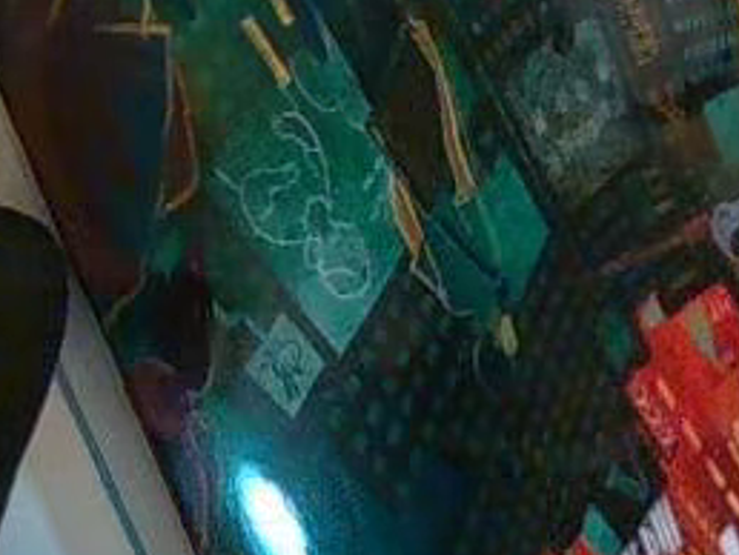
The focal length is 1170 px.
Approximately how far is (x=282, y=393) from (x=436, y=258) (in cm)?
2.8

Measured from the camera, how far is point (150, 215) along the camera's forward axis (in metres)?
0.105

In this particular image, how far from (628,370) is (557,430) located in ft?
0.061

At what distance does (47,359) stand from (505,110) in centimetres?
7.2

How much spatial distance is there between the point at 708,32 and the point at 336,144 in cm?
9.2

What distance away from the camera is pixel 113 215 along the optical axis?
102 millimetres

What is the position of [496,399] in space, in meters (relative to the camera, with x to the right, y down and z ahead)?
(0.015, 0.014, 0.139)

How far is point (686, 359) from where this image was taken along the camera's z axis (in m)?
0.172

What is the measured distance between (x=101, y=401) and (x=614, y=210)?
0.084m

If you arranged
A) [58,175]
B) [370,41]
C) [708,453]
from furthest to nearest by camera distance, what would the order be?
[708,453] → [370,41] → [58,175]

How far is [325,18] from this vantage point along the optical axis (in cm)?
12.3

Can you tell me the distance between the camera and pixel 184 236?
10.7 centimetres

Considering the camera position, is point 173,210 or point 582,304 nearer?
point 173,210

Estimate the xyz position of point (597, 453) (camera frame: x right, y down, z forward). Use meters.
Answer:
(0.029, 0.022, 0.153)

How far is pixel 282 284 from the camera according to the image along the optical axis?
0.116 metres

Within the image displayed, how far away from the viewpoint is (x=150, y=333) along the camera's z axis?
0.104 meters

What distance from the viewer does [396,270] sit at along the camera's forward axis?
128 mm

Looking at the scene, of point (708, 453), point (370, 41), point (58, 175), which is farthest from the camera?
point (708, 453)

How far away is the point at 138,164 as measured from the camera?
4.10 inches

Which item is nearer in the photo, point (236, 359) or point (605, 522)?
point (236, 359)

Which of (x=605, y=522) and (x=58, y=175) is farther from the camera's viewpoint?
(x=605, y=522)

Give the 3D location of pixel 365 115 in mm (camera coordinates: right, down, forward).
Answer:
(-1, -18, 126)
